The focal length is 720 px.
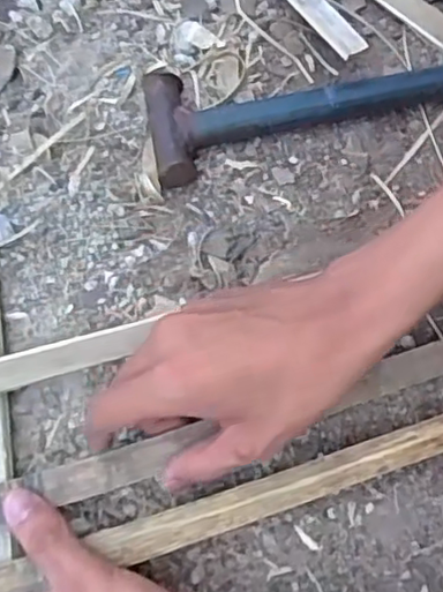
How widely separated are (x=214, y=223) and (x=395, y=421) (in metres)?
0.178

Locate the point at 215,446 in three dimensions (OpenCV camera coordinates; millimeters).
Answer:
(-1, 75, 401)

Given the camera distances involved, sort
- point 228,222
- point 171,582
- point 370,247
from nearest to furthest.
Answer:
point 370,247 < point 171,582 < point 228,222

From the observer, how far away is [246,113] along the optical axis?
0.497 meters

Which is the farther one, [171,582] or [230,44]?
[230,44]

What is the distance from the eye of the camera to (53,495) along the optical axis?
1.405 ft

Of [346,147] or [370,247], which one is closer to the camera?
[370,247]

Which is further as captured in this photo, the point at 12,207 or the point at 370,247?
the point at 12,207

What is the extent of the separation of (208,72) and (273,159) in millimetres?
85

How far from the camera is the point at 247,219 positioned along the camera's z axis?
500 mm

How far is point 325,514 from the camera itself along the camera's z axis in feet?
1.502

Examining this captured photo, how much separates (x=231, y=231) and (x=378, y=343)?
170 millimetres

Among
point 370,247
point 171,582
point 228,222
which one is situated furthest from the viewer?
point 228,222

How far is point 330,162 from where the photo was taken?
1.666ft

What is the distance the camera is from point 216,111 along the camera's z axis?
0.503 metres

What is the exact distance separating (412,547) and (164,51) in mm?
375

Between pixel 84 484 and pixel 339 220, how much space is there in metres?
0.227

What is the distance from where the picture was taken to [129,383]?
1.284 ft

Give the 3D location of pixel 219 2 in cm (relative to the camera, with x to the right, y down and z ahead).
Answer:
(-0.3, -23.2, 53.9)

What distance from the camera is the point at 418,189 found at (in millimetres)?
503

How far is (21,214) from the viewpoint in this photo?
0.499m

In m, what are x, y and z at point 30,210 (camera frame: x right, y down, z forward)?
(-0.126, -0.061, 0.500)

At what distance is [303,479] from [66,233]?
22.2 centimetres
